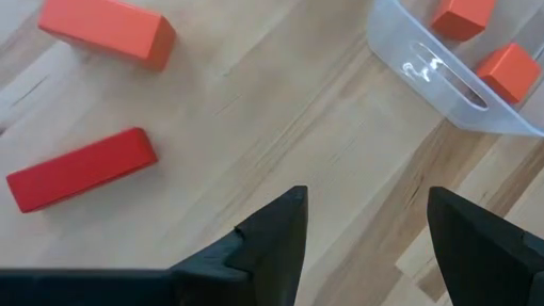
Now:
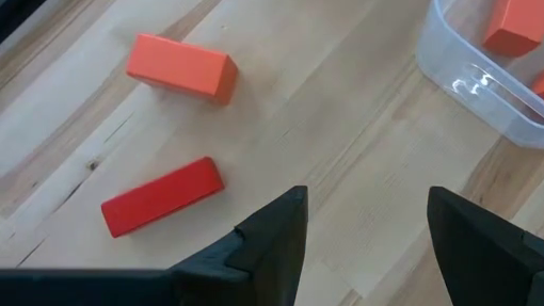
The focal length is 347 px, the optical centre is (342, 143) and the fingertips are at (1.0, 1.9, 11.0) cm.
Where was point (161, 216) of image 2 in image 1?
[83, 191]
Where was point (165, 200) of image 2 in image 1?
[88, 173]
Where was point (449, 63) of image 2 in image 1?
[398, 42]
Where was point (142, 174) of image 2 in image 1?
[60, 143]
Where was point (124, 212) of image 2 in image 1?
[36, 186]
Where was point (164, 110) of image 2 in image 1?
[87, 73]
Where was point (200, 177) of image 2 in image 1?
[128, 149]
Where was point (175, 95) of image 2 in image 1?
[100, 57]
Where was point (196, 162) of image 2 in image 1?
[125, 133]
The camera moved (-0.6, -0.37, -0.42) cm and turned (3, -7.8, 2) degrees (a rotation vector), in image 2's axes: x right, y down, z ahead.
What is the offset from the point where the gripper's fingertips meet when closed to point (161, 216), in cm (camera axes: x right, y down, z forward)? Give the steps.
Match in image 1: (83, 191)
Lens distortion: small, but the shift is too small to rely on once the turn is undone
Depth ≈ 23.2 cm
Right of the camera = (x - centre x) * depth / focal length = (161 - 342) * 23.2 / 347 = -12.1 cm
Down from the camera = (y - centre y) * depth / focal length = (216 - 143) * 23.2 / 347 = 4.9 cm
Offset = (right, down, depth) - fingertips = (-12.1, 4.9, 23.2) - (1.0, 1.9, 11.0) = (-13.1, 3.0, 12.2) cm
Between the fingers? no
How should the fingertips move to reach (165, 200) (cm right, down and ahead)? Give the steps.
Match in image 1: (88, 173)
Lens distortion: small, but the shift is too small to rely on once the turn is undone
Depth ≈ 22.8 cm
Right of the camera = (x - centre x) * depth / focal length = (165 - 342) * 22.8 / 347 = -11.6 cm
Down from the camera = (y - centre y) * depth / focal length = (200 - 143) * 22.8 / 347 = 3.7 cm
Offset = (right, down, depth) - fingertips = (-11.6, 3.7, 22.8) - (1.0, 1.9, 11.0) = (-12.6, 1.8, 11.8) cm
Between the fingers? no
